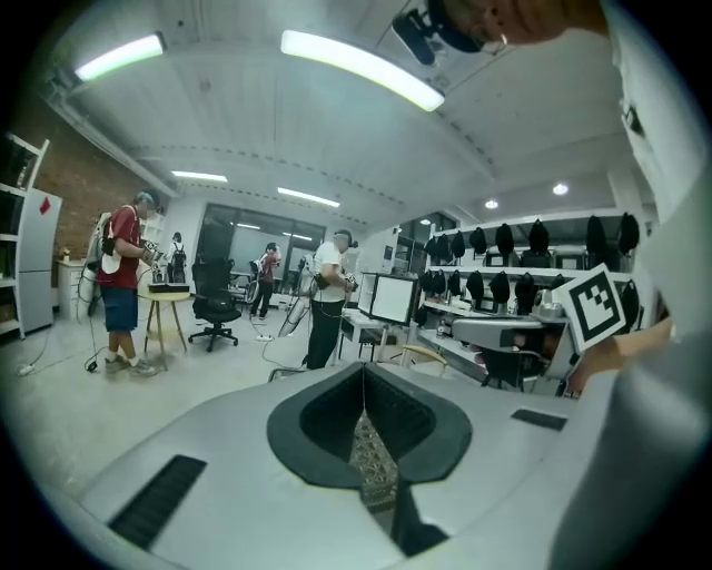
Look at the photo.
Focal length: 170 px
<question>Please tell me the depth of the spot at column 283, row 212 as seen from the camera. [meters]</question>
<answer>4.27 m</answer>
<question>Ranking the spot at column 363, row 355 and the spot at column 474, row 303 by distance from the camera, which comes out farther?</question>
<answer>the spot at column 363, row 355</answer>
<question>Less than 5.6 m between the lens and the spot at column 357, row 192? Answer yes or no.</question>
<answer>yes</answer>
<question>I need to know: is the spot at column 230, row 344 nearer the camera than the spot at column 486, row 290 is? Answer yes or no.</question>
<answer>no</answer>
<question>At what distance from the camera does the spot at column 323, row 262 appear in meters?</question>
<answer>1.46 m</answer>
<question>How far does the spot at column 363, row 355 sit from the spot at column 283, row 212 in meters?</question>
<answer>4.21 m</answer>
